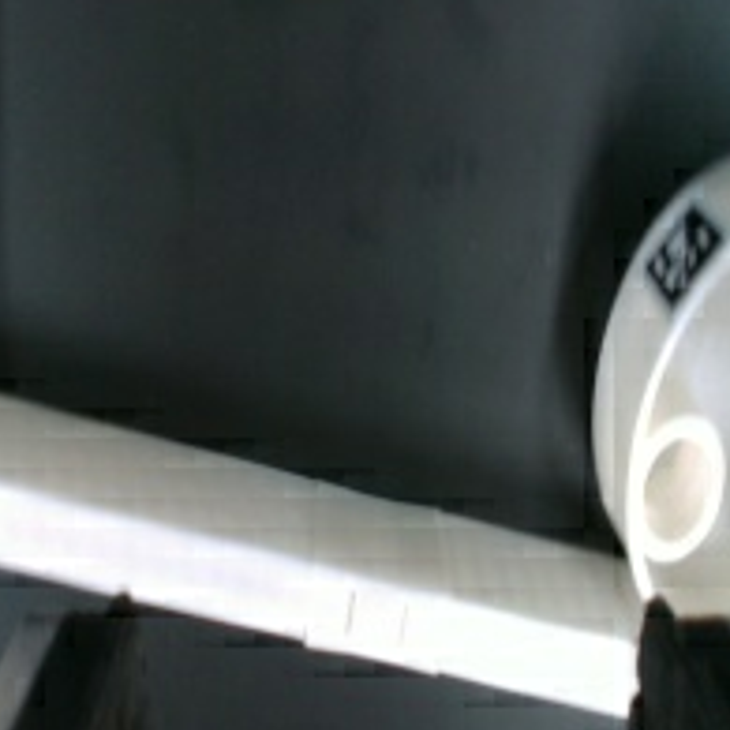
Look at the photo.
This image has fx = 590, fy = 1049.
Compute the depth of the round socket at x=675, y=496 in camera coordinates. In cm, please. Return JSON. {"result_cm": 22.2}
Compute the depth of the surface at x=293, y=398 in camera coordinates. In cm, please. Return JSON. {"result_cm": 22.8}
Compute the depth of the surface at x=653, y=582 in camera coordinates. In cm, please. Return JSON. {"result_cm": 22.5}
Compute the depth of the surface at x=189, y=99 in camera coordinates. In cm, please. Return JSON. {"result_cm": 19.8}
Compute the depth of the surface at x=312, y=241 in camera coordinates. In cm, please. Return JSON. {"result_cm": 21.3}
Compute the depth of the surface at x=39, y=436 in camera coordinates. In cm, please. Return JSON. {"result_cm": 21.6}
